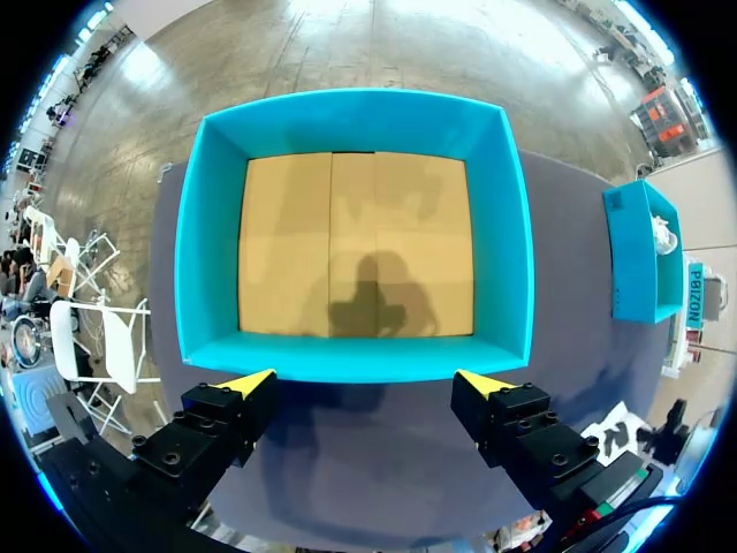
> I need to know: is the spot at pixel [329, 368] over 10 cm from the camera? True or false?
True.
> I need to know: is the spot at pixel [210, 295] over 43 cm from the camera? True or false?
False.
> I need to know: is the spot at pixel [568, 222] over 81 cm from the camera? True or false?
False.
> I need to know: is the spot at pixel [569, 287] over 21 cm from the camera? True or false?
True.
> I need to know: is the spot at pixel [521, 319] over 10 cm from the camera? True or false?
True.
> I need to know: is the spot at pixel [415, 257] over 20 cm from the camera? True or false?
True.
